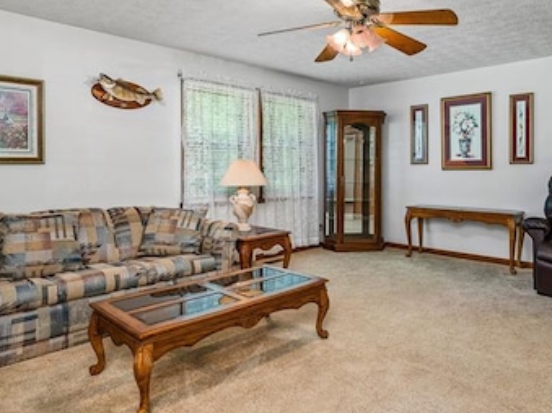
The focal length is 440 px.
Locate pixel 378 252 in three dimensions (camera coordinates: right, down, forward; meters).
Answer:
(1.43, 0.61, 5.96)

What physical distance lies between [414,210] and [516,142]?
1466mm

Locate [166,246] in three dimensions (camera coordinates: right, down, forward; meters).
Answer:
(-0.89, 0.31, 3.83)

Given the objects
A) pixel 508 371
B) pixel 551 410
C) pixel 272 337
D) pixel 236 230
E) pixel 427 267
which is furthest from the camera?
pixel 427 267

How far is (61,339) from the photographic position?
305 cm

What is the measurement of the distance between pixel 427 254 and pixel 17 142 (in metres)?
4.75

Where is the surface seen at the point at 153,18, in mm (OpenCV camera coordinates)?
(-992, -1563, 3562)

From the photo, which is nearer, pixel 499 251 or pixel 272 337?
pixel 272 337

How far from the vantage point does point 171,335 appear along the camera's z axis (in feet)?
7.54

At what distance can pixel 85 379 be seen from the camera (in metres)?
2.66

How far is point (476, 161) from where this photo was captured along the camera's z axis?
525 cm

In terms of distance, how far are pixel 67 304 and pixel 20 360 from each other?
38 cm

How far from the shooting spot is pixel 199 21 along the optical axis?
3.60 meters

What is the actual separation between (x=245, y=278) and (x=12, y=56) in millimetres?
2579

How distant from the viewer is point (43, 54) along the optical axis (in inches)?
147

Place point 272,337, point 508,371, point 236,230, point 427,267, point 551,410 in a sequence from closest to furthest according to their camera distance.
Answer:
1. point 551,410
2. point 508,371
3. point 272,337
4. point 236,230
5. point 427,267

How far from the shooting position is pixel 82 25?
12.5ft

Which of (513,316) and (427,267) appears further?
(427,267)

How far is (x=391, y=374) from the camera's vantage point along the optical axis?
255cm

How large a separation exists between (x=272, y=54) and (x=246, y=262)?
2206 mm

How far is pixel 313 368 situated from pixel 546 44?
3.83 metres

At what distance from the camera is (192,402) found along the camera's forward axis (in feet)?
7.76

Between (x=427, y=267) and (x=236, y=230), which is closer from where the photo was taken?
(x=236, y=230)
